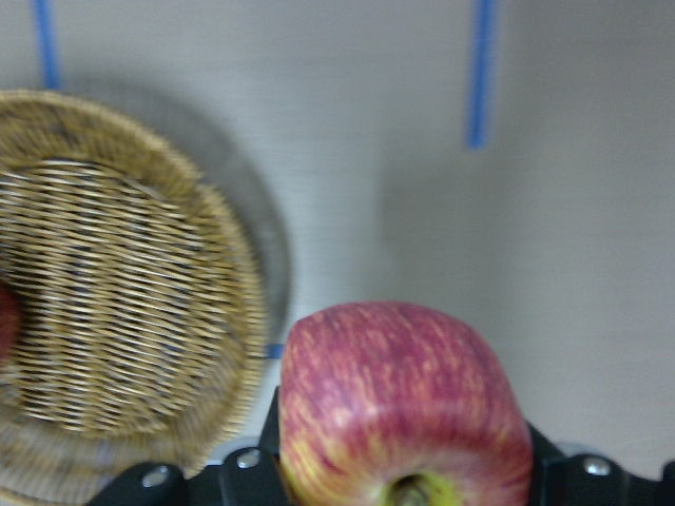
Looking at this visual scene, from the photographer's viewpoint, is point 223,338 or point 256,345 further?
point 223,338

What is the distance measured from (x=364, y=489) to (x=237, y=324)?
0.662 feet

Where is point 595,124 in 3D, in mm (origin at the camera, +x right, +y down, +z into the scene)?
(135, -70, 268)

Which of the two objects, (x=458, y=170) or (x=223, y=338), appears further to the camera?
(x=223, y=338)

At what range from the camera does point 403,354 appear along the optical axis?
115mm

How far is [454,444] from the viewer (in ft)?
0.35

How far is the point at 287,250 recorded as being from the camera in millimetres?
303

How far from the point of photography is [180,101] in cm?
28.4

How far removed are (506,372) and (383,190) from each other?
0.466 feet

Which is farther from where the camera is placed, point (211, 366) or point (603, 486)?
point (211, 366)

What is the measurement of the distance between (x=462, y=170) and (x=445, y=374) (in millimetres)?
190

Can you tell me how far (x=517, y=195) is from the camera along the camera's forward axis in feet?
0.93

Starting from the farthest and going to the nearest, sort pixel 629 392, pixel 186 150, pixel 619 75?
pixel 629 392 → pixel 186 150 → pixel 619 75

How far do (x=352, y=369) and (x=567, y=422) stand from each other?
26.6 cm

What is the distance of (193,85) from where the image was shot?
0.921 feet

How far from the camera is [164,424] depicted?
13.15 inches

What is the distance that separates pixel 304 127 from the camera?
0.28m

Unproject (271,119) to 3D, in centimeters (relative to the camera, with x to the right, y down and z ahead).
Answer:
(-4.3, -7.6, 28.2)

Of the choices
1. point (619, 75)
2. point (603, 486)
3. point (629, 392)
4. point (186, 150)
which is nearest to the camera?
point (603, 486)

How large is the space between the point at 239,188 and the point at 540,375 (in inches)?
8.73

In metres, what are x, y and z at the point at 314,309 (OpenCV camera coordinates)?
(-0.020, 0.036, 0.313)

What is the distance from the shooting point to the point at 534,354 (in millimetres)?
310

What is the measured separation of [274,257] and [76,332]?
14.4 centimetres
